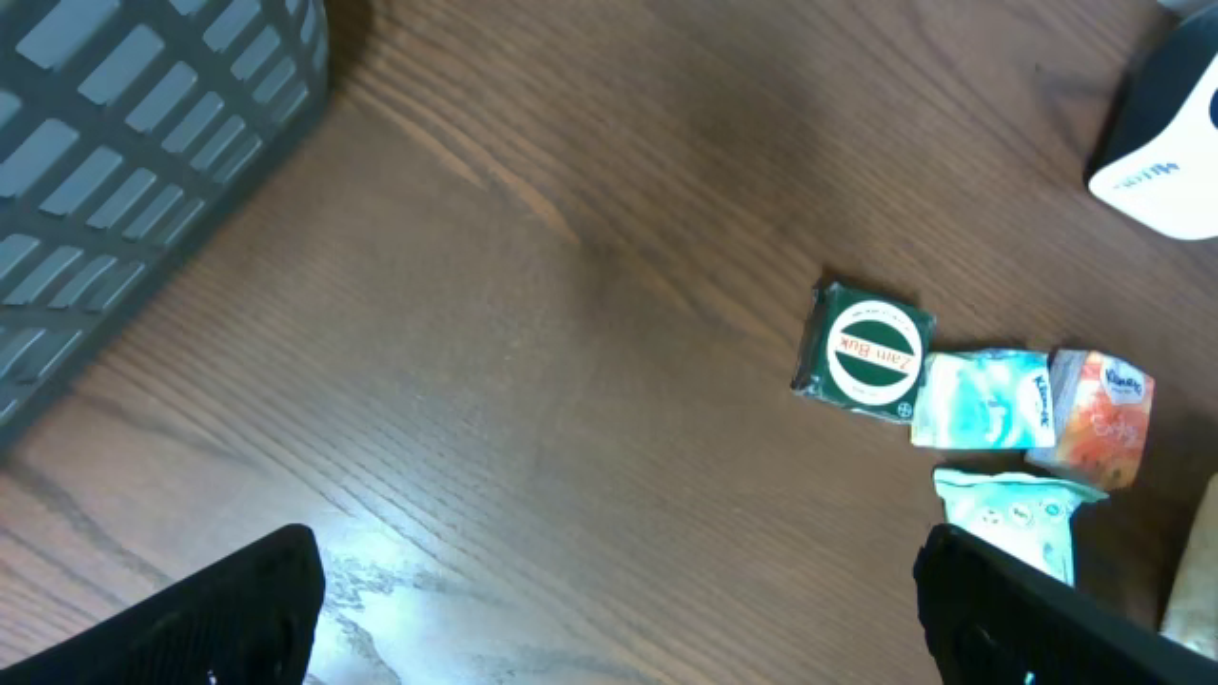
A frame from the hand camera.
If you cut the picture in two and binned the half without the orange packet at (1100, 387), which half, right or left, did you bin? left
With a horizontal ruler's zero at the left edge of the photo, which has the smaller reading, the orange packet at (1100, 387) or the green packet at (864, 343)? the green packet
